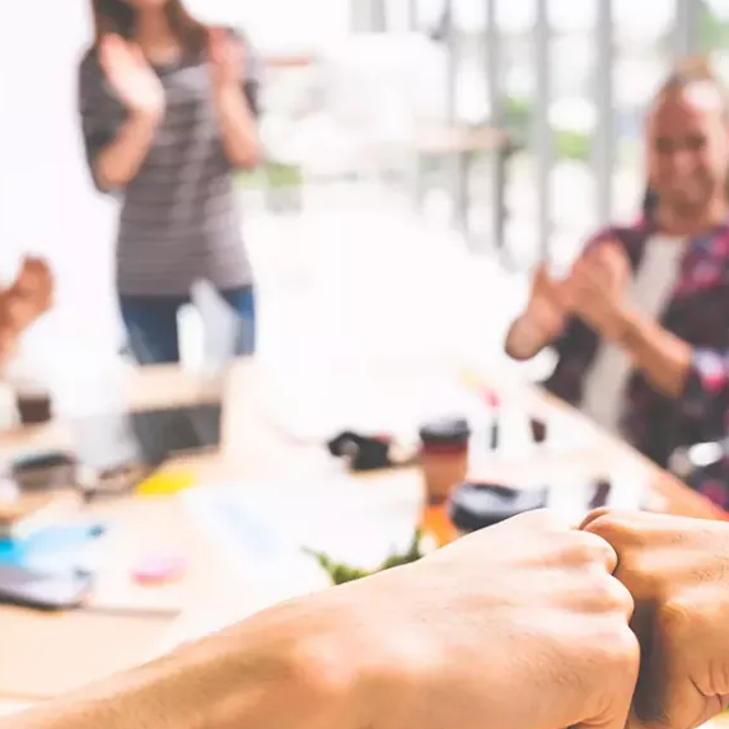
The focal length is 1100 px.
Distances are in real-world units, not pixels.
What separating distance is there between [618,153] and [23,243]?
264 cm

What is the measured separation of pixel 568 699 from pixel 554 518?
0.14 m

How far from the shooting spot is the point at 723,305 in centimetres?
209

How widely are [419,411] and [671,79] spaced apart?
0.88 meters

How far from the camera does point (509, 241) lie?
5.60m

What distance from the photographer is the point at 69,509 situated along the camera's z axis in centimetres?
163

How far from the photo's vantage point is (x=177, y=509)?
63.0 inches

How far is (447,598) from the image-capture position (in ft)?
2.20

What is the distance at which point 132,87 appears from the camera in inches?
107

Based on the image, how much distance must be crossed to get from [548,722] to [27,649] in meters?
0.73

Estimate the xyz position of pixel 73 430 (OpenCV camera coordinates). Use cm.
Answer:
(-53, 12, 199)

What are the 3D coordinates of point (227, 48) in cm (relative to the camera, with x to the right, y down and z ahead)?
(-36, -82, 286)

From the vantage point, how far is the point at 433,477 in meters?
1.58

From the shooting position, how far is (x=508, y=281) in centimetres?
543

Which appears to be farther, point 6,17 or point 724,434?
point 6,17

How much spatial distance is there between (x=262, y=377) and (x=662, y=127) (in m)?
0.95

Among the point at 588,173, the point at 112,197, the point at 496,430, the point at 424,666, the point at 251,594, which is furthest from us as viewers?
the point at 588,173

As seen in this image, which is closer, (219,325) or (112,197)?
(219,325)

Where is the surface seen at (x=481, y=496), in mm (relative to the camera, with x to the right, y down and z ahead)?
(150, 170, 1407)

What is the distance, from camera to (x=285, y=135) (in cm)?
618

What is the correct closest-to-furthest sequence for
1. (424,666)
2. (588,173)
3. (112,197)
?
(424,666)
(112,197)
(588,173)

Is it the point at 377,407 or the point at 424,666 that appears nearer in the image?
the point at 424,666

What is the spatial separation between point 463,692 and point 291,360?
1.80 m
